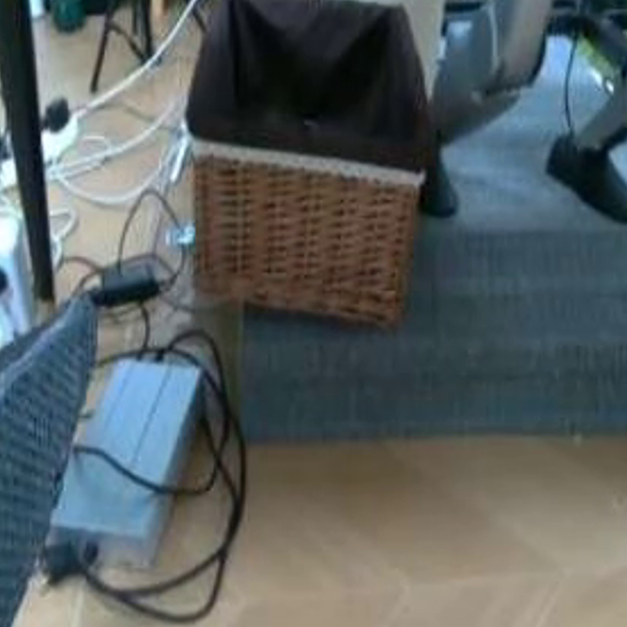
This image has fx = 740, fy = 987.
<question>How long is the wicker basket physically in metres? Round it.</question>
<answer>Approximately 0.29 meters.</answer>
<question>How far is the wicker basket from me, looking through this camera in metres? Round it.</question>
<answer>Approximately 0.99 meters.</answer>
